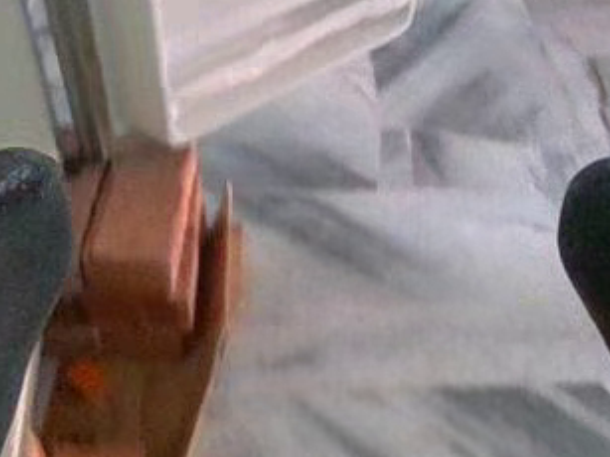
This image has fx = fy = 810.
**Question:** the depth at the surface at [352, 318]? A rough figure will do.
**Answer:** It's about 1.01 meters away.

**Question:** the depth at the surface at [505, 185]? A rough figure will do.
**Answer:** It's about 1.18 meters away.

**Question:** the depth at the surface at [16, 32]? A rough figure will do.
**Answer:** It's about 0.70 meters away.

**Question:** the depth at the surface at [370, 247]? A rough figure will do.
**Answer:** It's about 1.09 meters away.

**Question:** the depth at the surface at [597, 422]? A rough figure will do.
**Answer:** It's about 0.94 meters away.

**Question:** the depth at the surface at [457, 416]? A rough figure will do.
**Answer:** It's about 0.94 meters away.

